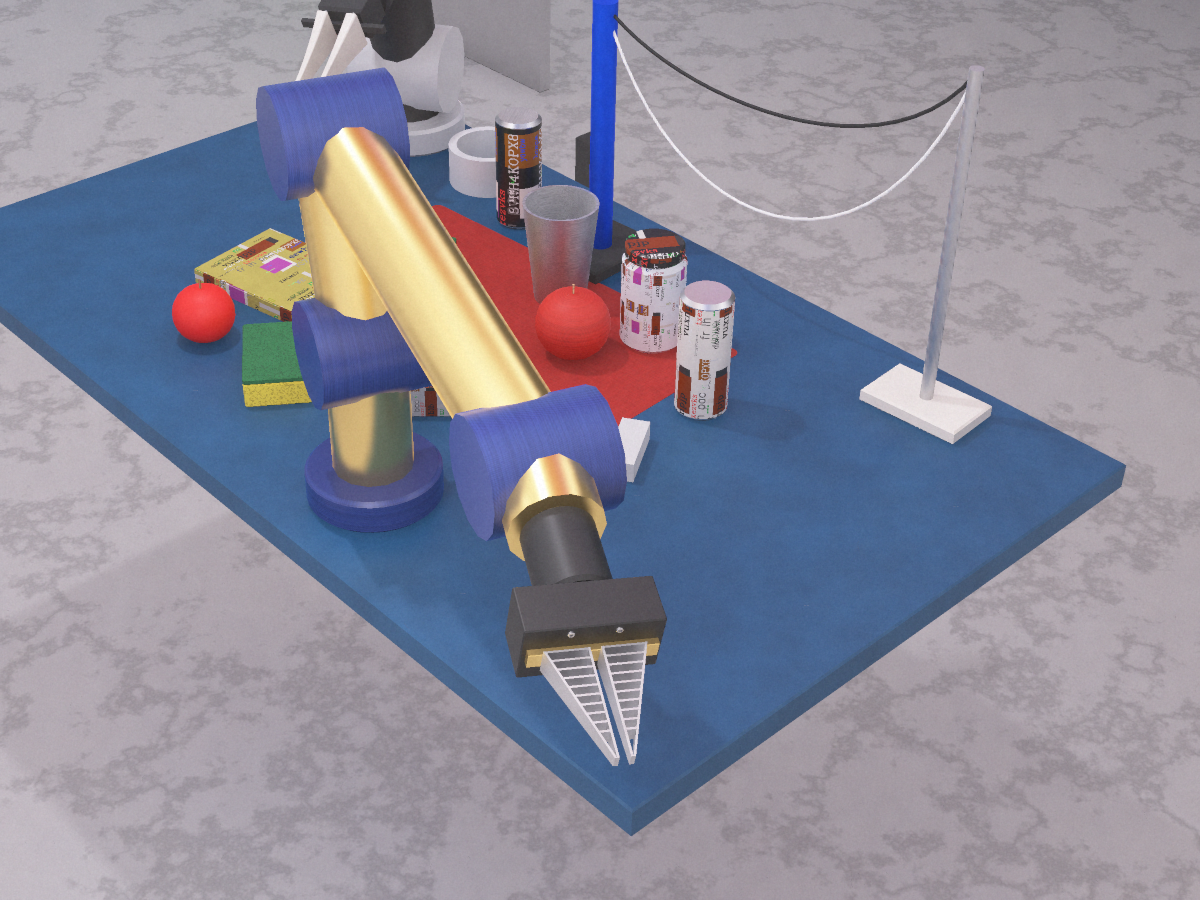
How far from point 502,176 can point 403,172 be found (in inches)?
23.42

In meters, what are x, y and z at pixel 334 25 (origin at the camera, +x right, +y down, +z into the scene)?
(-0.294, -0.469, 1.946)

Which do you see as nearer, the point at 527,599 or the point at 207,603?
the point at 527,599

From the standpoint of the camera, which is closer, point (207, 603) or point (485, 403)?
point (485, 403)

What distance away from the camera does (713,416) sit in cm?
173.7

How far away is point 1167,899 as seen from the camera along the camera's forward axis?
2183 millimetres

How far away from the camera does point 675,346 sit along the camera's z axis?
1840 millimetres

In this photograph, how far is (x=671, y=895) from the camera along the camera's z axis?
7.128 ft

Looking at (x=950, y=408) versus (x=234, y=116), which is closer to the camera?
(x=950, y=408)

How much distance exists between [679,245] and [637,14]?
281.8 centimetres

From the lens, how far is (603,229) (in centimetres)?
197.2

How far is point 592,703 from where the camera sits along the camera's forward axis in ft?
3.780

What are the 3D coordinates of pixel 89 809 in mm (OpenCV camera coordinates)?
(-658, 463, 2268)

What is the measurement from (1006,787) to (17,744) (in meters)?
1.320

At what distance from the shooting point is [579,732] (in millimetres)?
1390

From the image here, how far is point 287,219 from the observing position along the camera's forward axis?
206.0 cm

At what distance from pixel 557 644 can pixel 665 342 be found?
0.697 metres
